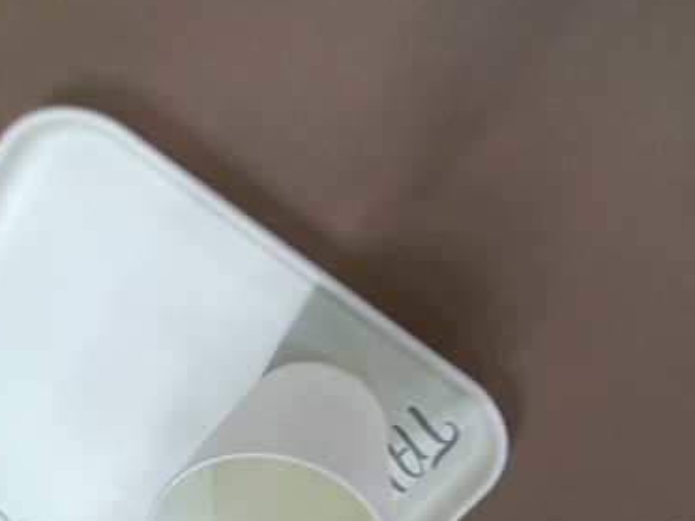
Pixel 263,40 sits 10 inches from the camera.
From the viewpoint of this photo, pixel 384,480 is 9 inches away.
The camera sees pixel 242,190 at a depth of 11 inches.
Relative to the camera, pixel 508,259 sits at a depth of 10 inches.
From the lens, pixel 193,282 is about 11 inches away.
